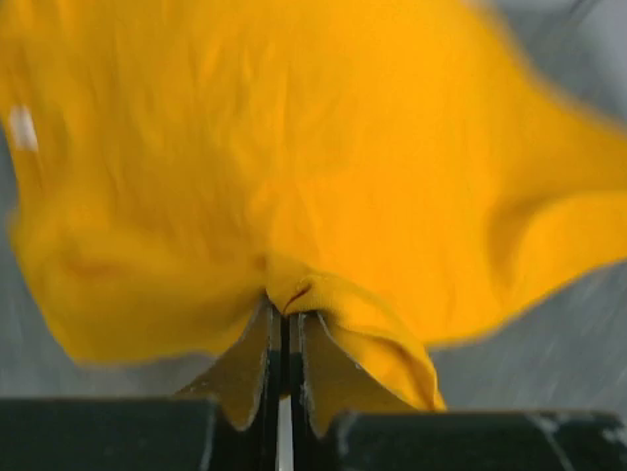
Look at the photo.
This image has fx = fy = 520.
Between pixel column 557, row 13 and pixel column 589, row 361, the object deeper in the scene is pixel column 557, row 13.
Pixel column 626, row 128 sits 72.0cm from the camera.
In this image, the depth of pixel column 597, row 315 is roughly 57.4cm.
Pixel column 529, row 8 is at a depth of 73.7cm.
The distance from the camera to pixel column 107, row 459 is 3.1cm.
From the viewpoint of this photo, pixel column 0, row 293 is 36.0cm away.
